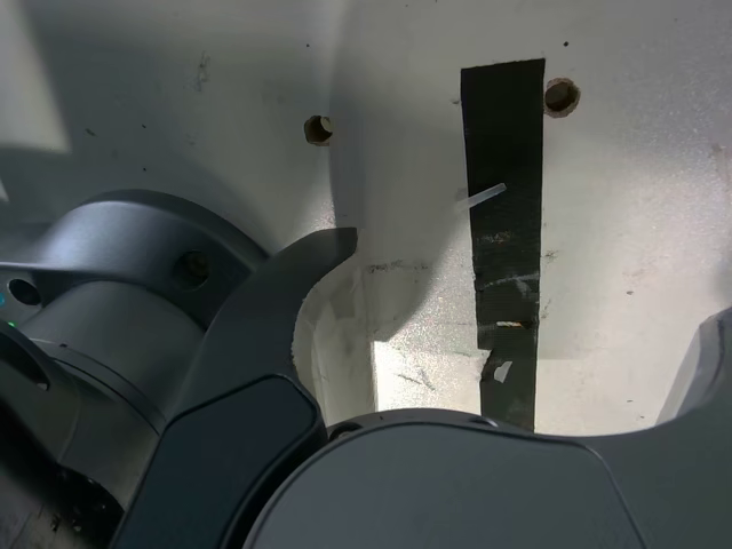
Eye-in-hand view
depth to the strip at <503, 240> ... 5.5 inches
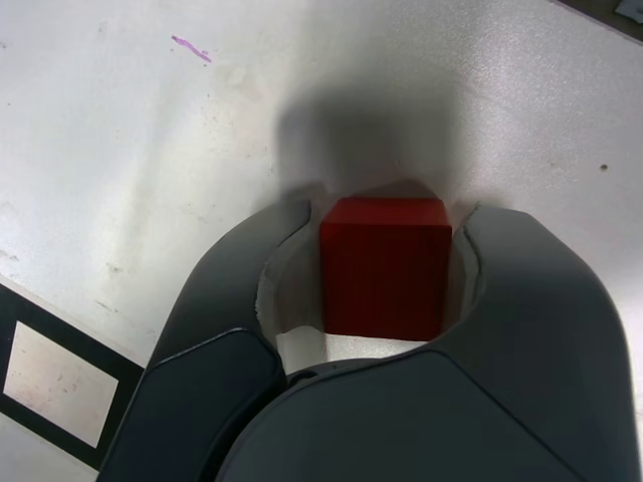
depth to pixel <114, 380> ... 8.7 inches
